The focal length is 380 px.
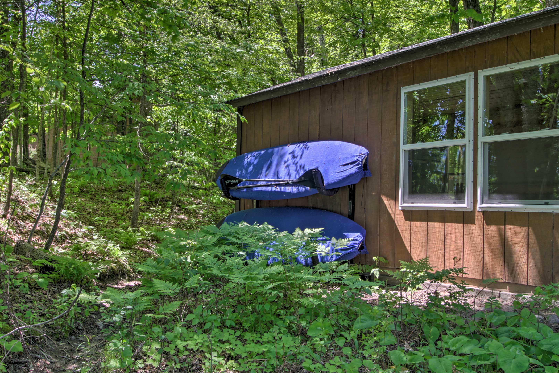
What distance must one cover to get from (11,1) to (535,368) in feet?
22.6

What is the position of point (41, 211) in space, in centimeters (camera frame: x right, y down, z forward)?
(-307, 33, 509)

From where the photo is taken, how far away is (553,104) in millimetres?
3550

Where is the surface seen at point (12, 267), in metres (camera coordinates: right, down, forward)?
(-2.81, 0.85, 4.16)

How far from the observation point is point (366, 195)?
498cm

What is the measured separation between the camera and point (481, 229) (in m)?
3.90

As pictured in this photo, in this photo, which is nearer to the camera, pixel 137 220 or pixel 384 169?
pixel 384 169

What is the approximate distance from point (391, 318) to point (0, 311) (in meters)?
3.15

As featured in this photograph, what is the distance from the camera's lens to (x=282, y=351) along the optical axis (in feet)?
8.40

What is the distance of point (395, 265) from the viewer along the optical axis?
15.1ft

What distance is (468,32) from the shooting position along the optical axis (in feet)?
12.9

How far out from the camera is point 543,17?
3.51 m

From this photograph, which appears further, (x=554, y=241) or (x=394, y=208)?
(x=394, y=208)

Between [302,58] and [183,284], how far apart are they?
11056 millimetres

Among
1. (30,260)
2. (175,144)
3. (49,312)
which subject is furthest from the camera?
(175,144)

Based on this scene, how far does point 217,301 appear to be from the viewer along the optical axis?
136 inches

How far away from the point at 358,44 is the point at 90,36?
32.4 ft

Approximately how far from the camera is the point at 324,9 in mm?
14047

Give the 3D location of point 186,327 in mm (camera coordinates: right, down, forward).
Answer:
(-753, 1151, 3144)

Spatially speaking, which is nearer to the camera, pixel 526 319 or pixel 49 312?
pixel 526 319

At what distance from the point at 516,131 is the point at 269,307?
296 cm

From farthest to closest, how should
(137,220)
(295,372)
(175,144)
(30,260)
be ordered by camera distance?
(137,220)
(175,144)
(30,260)
(295,372)

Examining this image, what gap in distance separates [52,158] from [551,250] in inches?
383
